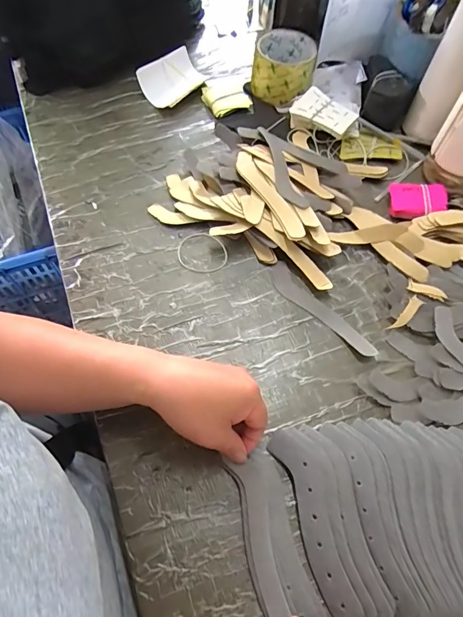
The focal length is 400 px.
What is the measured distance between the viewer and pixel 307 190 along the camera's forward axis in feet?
1.72

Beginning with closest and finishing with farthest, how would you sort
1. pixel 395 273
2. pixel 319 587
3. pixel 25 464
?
pixel 25 464
pixel 319 587
pixel 395 273

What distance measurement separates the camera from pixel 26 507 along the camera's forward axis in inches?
8.90

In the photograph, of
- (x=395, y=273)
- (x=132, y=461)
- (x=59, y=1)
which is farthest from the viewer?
(x=59, y=1)

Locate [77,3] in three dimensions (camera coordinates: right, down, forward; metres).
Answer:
(-0.226, -0.435, 0.582)

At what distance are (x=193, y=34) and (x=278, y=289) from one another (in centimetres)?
49.8

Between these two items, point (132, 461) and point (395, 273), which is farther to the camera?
point (395, 273)

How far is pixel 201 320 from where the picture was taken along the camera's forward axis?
45.1 cm

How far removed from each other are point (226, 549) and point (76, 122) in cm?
59.4

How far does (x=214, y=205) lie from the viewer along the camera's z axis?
1.666ft

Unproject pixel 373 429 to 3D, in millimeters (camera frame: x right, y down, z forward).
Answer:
(132, 116, 383)

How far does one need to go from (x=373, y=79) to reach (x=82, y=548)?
0.63 meters

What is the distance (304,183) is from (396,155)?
0.14 meters

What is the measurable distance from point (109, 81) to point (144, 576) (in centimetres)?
66.4

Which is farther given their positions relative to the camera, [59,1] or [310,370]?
[59,1]

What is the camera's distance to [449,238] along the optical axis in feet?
1.62

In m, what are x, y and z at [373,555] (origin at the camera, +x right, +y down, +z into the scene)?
(0.119, 0.212, 0.340)

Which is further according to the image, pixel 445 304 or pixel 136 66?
pixel 136 66

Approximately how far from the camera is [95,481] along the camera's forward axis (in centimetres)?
39.0

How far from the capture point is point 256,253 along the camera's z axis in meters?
0.49

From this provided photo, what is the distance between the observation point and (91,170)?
0.55 meters

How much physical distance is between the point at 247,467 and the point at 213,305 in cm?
18.2

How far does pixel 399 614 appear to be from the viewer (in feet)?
1.05
